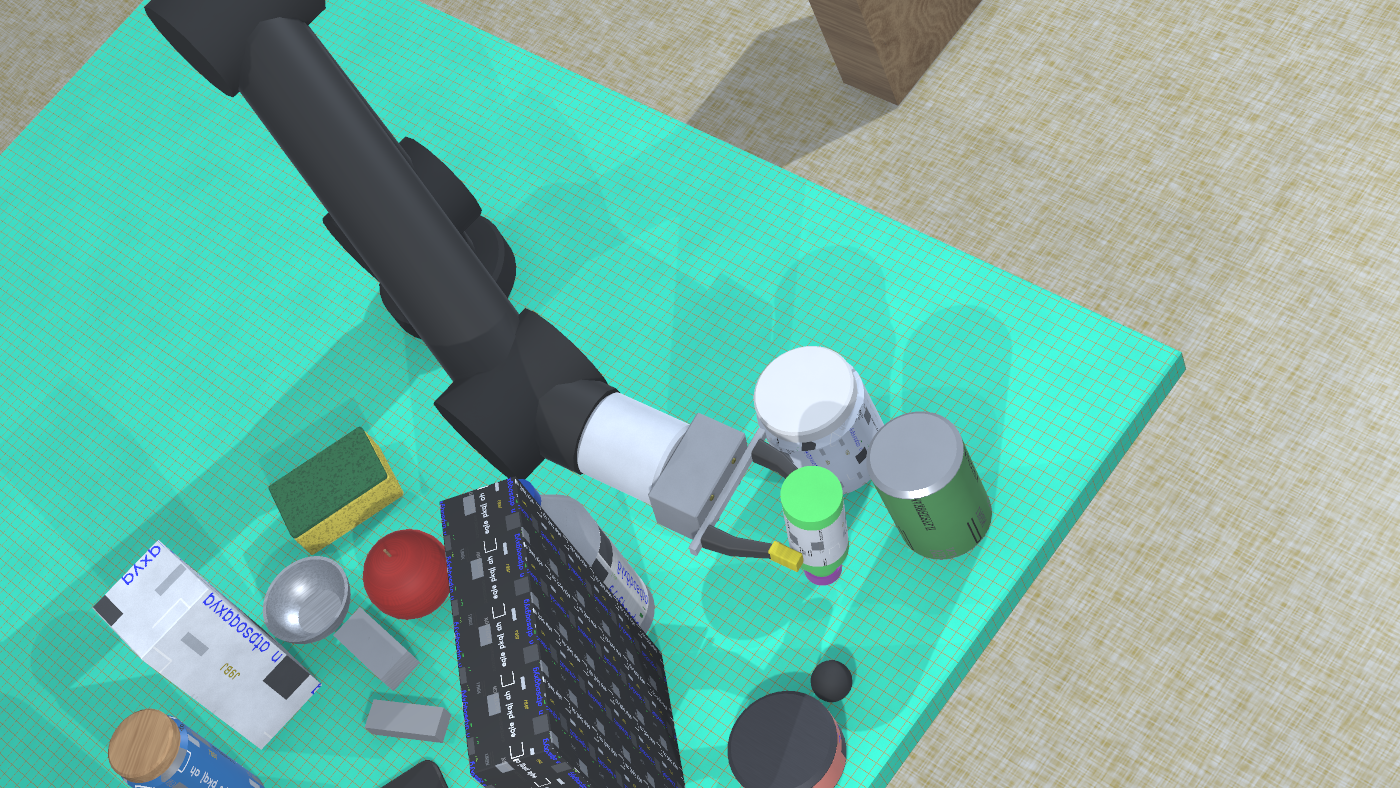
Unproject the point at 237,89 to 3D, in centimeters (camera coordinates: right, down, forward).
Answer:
(-36.1, -23.8, 163.4)

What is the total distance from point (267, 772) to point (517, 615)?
0.464m

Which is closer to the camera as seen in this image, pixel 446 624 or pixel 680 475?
pixel 680 475

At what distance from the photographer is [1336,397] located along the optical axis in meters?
2.526

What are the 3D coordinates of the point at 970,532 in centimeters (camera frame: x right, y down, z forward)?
(20.6, 10.6, 159.6)

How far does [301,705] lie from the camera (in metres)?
1.744

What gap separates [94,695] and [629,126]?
70.4 cm

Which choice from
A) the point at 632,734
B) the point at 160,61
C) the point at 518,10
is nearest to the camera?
the point at 632,734

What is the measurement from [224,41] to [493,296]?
28.1 cm

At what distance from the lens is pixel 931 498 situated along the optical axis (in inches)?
60.52

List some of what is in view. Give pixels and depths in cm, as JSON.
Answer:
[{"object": "bottle", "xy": [816, 522], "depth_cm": 149.5}, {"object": "can", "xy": [929, 485], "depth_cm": 153.2}]

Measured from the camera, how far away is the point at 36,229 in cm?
215.6

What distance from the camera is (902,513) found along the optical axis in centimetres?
156.3

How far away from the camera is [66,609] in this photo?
1.883 m

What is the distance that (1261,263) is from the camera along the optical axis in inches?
104.53

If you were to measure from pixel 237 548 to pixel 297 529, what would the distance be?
91 millimetres

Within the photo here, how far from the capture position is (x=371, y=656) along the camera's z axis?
1719 mm

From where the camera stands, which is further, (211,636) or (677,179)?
(677,179)
